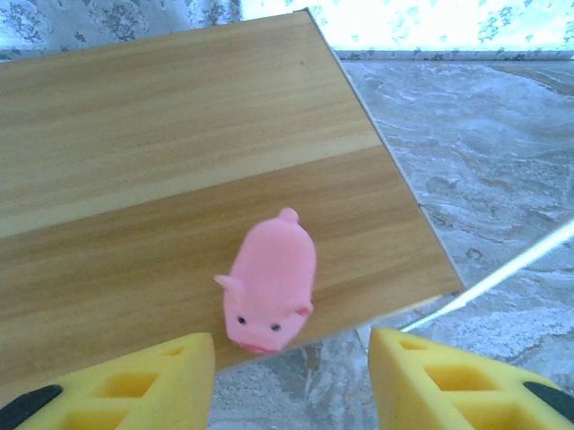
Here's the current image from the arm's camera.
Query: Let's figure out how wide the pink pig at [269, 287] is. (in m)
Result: I'd put it at 0.03 m.
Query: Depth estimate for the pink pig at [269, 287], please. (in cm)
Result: Roughly 11 cm from the viewpoint.
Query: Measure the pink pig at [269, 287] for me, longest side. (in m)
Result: My estimate is 0.05 m.
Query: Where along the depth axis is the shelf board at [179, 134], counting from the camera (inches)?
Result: 7 in.
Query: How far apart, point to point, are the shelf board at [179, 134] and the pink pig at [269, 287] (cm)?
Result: Straight line: 10 cm.
